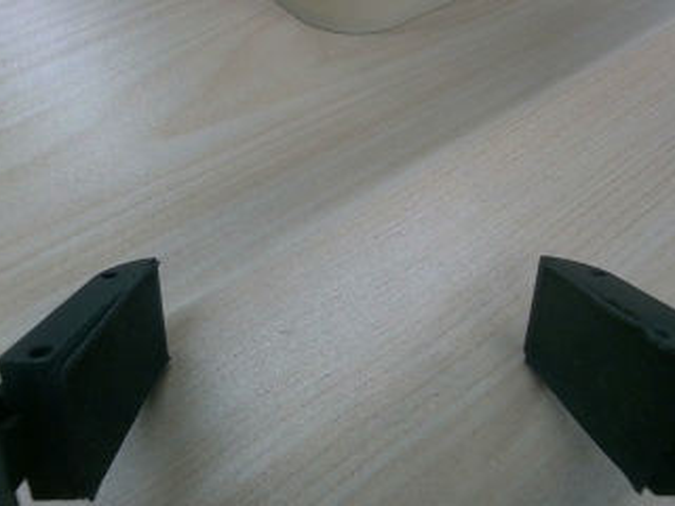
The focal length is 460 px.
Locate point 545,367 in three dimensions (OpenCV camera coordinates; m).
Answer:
(0.043, 0.024, 0.098)

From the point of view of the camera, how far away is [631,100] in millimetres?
158

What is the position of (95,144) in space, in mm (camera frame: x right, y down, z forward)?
(-72, -33, 133)

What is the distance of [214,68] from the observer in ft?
0.497

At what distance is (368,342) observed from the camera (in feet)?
0.364

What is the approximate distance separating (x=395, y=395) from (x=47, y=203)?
106 millimetres

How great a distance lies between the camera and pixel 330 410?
10.3 centimetres

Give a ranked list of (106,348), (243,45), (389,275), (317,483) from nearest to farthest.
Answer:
(106,348) → (317,483) → (389,275) → (243,45)

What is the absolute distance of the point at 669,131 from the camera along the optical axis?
152 millimetres

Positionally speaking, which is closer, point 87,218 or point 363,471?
point 363,471

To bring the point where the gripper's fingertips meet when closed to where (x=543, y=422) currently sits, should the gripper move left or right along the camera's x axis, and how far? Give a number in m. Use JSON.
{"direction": "right", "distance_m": 0.043}

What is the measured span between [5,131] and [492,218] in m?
0.147

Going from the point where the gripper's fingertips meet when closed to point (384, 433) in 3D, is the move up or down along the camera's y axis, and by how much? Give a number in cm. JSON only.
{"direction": "down", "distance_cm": 3.2}

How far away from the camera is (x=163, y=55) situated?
0.501 ft

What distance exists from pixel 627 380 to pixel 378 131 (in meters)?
0.097

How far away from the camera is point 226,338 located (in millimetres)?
109

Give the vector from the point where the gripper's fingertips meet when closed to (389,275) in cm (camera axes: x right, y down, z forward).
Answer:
(1.0, -0.2, 0.6)

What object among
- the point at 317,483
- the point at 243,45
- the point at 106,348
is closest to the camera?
the point at 106,348

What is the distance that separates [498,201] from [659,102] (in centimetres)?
7.6

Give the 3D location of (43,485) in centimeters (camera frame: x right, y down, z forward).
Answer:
(-4.2, 3.3, 6.2)

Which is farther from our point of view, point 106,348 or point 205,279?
point 205,279

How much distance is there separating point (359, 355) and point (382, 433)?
1.8 centimetres

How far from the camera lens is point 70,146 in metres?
0.132

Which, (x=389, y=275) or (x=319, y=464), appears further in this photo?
(x=389, y=275)

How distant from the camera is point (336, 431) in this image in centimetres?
10.1

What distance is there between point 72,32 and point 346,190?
115mm

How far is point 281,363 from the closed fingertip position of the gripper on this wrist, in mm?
26
